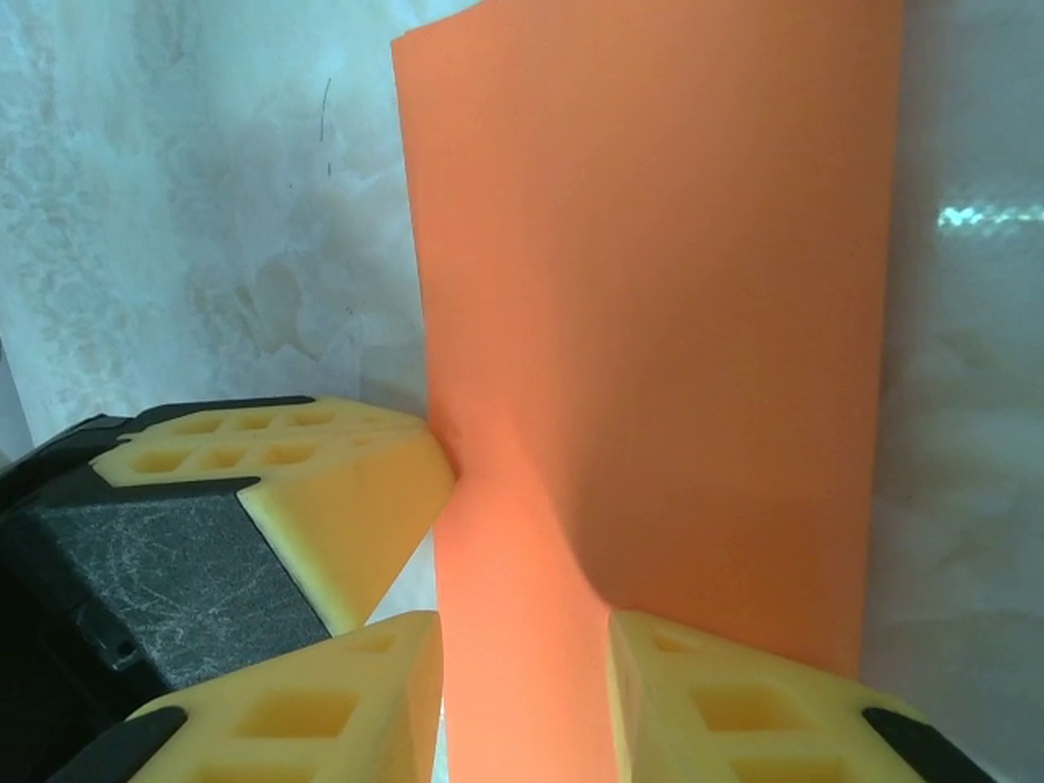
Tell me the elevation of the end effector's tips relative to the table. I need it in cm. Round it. Approx. 3 centimeters
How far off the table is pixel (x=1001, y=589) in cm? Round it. Approx. 0 centimeters
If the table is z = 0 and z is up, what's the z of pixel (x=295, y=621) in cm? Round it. Approx. 5 centimeters
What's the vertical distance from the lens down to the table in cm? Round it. Approx. 8 centimeters
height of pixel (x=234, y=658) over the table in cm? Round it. Approx. 5 centimeters
